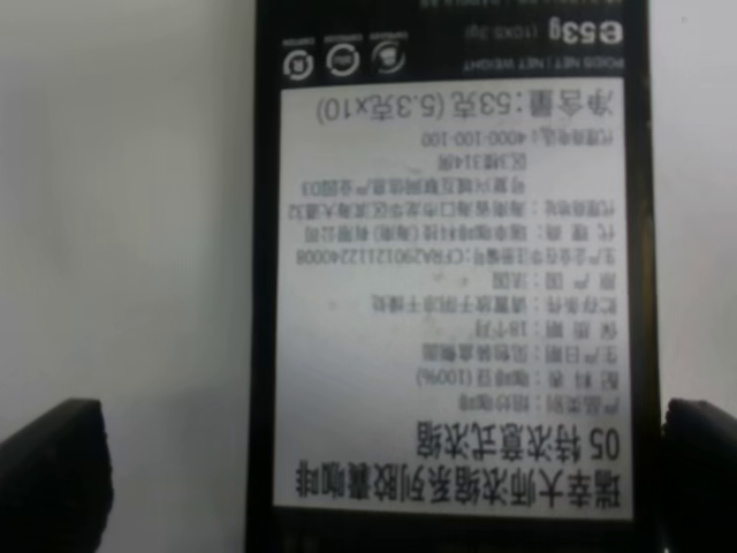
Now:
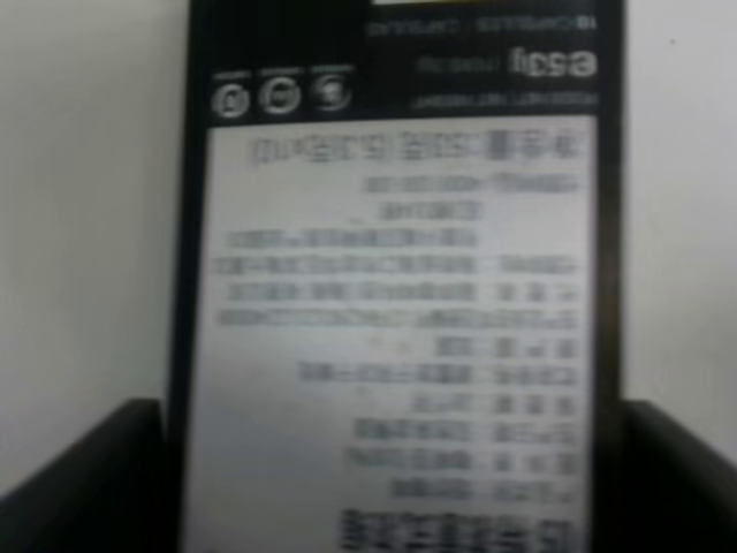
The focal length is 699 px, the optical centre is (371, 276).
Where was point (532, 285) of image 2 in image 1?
[576, 226]
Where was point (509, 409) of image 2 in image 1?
[560, 334]
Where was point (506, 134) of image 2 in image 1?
[545, 93]
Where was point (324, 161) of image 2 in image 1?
[384, 119]
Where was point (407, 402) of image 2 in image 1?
[469, 329]
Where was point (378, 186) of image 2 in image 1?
[435, 140]
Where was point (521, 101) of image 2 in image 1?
[557, 65]
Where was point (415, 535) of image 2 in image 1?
[481, 442]
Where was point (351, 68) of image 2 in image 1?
[405, 35]
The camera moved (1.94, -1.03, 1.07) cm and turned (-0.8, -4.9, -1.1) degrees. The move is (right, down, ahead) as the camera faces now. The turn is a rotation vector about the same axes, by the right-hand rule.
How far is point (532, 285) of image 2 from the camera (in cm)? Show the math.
In image 1: (576, 226)
Lens distortion: small
With the camera's turn undone = (576, 226) rotated by (0.8, 4.9, 1.1) degrees = (644, 219)
Shift in x = 644 - 532 = 112 px
Pixels from centre = 644 - 371 = 273 px
Depth = (focal length × move right - pixels from centre × move ahead) / shift = (699 × 1.94 - 273 × 1.07) / 112 = (1356.06 - 292.11) / 112 = 1063.95 / 112 = 9.5 cm
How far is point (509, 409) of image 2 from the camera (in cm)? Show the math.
In image 1: (560, 334)
Lens distortion: small
With the camera's turn undone = (560, 334) rotated by (0.8, 4.9, 1.1) degrees = (624, 330)
Shift in x = 624 - 509 = 115 px
Pixels from centre = 624 - 371 = 253 px
Depth = (focal length × move right - pixels from centre × move ahead) / shift = (699 × 1.94 - 253 × 1.07) / 115 = (1356.06 - 270.71) / 115 = 1085.35 / 115 = 9.4 cm
